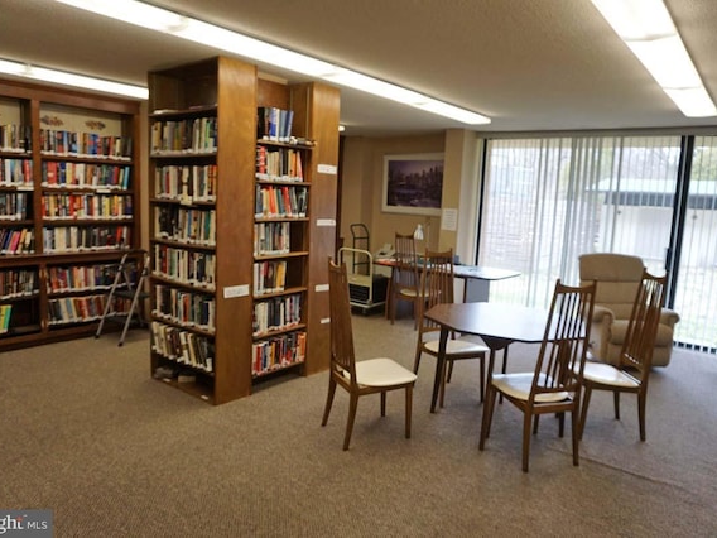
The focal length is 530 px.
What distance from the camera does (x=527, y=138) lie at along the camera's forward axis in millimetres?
6733

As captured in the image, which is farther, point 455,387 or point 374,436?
point 455,387

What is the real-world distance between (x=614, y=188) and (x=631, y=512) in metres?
4.39

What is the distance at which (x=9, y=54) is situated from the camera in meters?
3.87

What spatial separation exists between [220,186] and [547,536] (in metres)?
2.81

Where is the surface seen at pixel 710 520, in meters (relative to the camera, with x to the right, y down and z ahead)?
(1.76, 1.26, 2.63)

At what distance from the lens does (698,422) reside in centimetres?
385

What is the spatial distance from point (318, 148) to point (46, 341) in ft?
10.7

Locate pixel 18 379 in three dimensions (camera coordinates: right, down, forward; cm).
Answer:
(-265, 86, 422)

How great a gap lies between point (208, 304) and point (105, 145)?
2.76 metres

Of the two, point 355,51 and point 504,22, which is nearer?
point 504,22

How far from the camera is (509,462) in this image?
3157mm

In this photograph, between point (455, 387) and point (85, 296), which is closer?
point (455, 387)

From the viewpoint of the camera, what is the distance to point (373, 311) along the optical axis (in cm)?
699

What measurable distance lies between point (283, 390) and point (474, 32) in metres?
2.84

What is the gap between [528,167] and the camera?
682cm

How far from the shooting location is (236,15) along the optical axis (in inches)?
109

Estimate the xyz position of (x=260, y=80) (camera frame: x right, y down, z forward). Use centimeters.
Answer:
(-74, -143, 406)

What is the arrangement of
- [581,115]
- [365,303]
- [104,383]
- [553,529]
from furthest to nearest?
[365,303] → [581,115] → [104,383] → [553,529]

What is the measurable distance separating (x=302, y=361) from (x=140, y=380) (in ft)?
4.19

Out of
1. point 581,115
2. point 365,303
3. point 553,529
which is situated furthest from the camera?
point 365,303

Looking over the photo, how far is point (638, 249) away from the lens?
609cm

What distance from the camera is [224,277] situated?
148 inches
